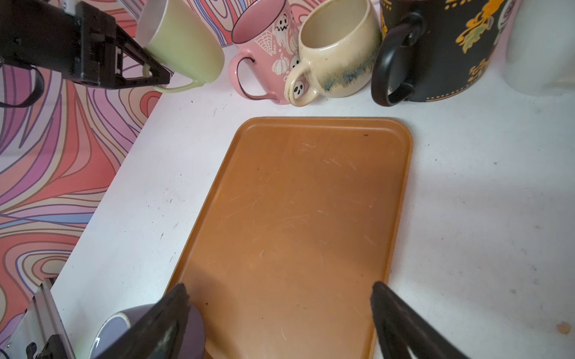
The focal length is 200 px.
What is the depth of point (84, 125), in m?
0.548
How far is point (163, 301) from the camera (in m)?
0.081
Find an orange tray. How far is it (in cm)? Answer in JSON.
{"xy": [286, 256], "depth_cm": 24.1}
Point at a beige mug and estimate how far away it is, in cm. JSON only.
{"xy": [344, 69], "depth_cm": 23.5}
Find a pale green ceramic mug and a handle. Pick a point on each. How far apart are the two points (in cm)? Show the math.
Pale green ceramic mug: pixel (172, 33), depth ≈ 24.0 cm
Handle: pixel (404, 35), depth ≈ 16.4 cm
Gap across the image ≈ 23.5 cm
Depth gap = 24.0 - 16.4 = 7.6 cm
Total distance = sqrt(gap across the image^2 + depth gap^2) = sqrt(23.5^2 + 7.6^2) = 24.7 cm
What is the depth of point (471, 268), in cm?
16.6
